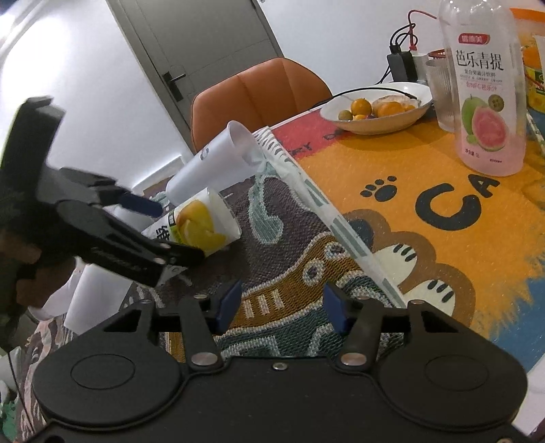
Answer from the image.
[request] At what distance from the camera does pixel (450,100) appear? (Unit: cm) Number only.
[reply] 24.6
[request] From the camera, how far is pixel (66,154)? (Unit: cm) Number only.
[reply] 134.2
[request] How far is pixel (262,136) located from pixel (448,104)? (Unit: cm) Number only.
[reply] 35.3
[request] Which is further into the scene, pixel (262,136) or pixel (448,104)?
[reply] pixel (262,136)
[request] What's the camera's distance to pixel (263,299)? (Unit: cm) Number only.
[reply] 19.4
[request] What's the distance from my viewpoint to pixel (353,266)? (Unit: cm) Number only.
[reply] 16.1
